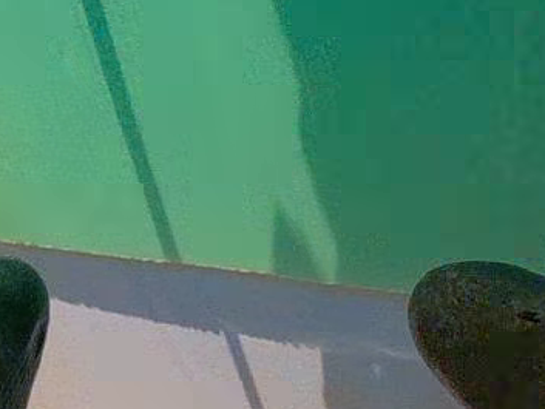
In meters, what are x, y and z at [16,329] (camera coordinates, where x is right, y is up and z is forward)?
(-0.035, -0.017, 0.080)

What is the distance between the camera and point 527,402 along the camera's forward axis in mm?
82

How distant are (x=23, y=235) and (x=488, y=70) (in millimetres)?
194

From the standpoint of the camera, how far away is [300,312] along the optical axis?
25.0 cm

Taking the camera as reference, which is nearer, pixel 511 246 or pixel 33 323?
pixel 33 323

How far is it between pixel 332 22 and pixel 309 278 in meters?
0.09

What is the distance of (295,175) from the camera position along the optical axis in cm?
19.5

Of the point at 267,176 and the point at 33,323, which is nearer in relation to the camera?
the point at 33,323

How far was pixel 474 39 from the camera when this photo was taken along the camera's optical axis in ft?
0.51

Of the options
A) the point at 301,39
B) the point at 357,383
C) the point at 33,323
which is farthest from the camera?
the point at 357,383

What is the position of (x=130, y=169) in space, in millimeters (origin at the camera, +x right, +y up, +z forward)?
(-49, 12, 215)

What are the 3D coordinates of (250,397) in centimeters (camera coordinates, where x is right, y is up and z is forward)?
(-1.1, -9.6, 30.8)

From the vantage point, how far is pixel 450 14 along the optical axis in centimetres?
15.3

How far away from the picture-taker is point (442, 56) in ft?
0.53

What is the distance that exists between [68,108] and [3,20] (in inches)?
1.33

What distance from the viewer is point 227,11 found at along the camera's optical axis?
169mm

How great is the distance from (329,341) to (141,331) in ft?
0.35

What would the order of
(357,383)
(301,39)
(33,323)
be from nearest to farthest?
(33,323) < (301,39) < (357,383)

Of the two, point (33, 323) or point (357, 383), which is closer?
point (33, 323)

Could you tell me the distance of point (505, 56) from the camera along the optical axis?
0.16 m

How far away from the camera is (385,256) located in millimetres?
201

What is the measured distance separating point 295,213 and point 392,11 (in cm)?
7.1

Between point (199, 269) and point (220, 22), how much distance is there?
11.7 cm
